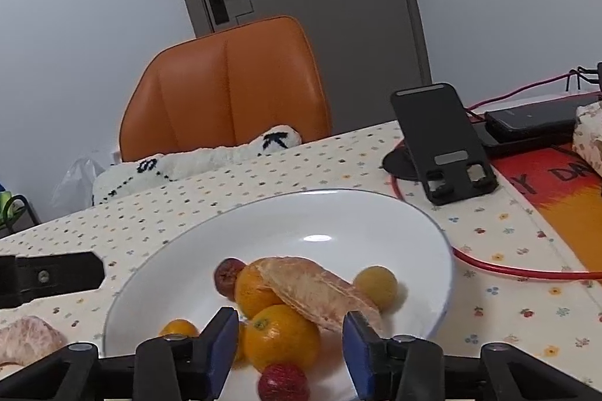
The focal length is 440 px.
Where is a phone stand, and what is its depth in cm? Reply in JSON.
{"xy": [448, 144], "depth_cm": 35.8}
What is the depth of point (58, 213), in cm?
186.6
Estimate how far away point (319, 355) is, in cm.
21.9
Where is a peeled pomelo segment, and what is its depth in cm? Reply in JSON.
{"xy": [317, 289], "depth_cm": 21.6}
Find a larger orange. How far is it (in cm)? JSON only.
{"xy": [282, 343], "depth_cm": 20.5}
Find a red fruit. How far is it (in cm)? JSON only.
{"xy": [283, 387], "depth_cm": 18.8}
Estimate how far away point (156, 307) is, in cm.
28.1
